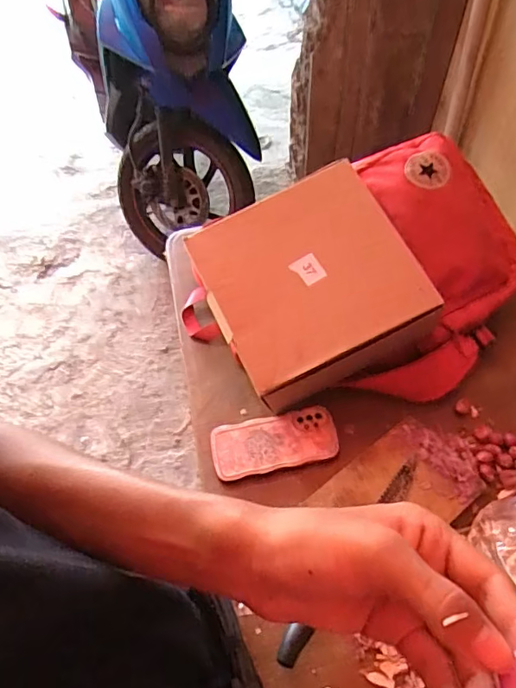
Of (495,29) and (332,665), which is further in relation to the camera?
(495,29)

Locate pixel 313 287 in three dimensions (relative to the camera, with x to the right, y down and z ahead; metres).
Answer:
(0.074, -0.075, 0.704)

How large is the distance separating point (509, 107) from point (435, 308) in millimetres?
936

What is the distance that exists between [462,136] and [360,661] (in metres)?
1.365

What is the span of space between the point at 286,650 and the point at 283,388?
0.965ft

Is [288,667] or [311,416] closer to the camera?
[288,667]

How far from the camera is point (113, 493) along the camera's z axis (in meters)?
0.295

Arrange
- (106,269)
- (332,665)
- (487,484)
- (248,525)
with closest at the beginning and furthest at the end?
(248,525) < (332,665) < (487,484) < (106,269)

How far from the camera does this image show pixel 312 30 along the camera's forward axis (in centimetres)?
161.2

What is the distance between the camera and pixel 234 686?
379 mm

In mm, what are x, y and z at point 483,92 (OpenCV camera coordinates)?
(609, -677, 1432)

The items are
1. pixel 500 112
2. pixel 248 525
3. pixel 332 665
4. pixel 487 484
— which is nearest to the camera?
pixel 248 525

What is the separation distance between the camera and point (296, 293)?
70.9 cm

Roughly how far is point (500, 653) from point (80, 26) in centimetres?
239.7

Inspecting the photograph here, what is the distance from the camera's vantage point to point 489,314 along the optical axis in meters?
0.799

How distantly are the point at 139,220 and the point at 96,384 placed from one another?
0.593 meters

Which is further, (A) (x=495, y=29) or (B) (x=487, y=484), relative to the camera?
(A) (x=495, y=29)

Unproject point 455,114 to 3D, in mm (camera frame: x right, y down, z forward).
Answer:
(578, -672, 1555)

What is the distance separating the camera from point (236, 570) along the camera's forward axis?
9.71 inches

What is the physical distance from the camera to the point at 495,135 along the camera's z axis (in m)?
1.376

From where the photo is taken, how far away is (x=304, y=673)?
22.49 inches

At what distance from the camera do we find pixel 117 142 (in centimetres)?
191.1

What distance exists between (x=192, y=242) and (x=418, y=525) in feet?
1.895
